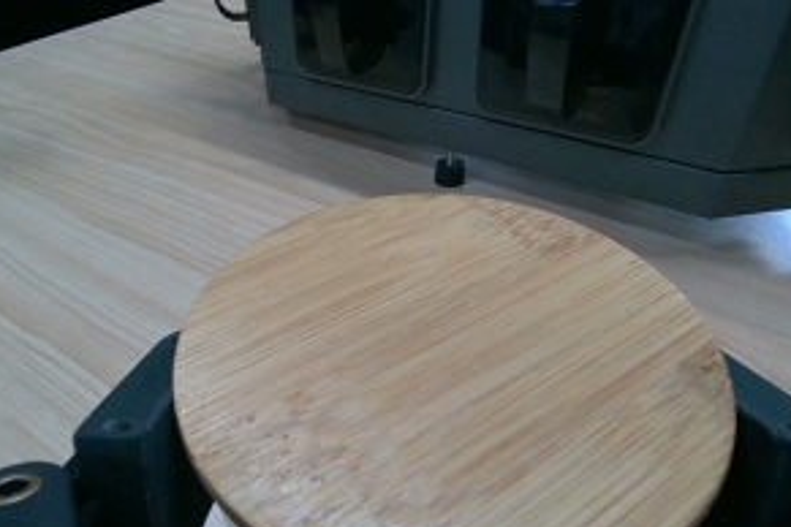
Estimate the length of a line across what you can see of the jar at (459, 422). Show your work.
Physical size ≈ 6.5 cm
Opposite edges: (178, 422), (735, 422)
Size in the image = 735 − 178 = 557 px
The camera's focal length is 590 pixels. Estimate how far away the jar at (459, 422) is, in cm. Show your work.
Depth = focal length × physical size ÷ size in the image = 590 × 6.5 ÷ 557 = 6.9 cm
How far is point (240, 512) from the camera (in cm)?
6.0
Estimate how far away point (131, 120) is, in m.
0.39
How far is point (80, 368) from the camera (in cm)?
22.3
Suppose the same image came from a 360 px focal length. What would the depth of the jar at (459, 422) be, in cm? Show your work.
Depth = focal length × physical size ÷ size in the image = 360 × 6.5 ÷ 557 = 4.2 cm
